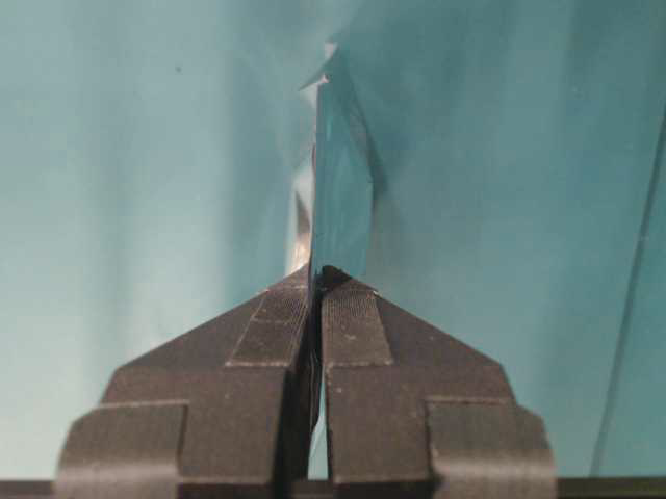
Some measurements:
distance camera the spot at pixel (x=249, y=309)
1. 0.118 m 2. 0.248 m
1
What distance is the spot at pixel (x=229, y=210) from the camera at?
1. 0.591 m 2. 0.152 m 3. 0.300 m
3
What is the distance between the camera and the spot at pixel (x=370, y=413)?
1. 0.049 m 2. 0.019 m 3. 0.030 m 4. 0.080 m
4
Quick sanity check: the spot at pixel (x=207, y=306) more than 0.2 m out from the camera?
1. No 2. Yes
2
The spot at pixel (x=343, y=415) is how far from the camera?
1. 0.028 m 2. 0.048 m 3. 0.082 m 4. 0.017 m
3
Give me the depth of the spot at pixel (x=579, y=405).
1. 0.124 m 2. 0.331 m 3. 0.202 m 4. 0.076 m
2
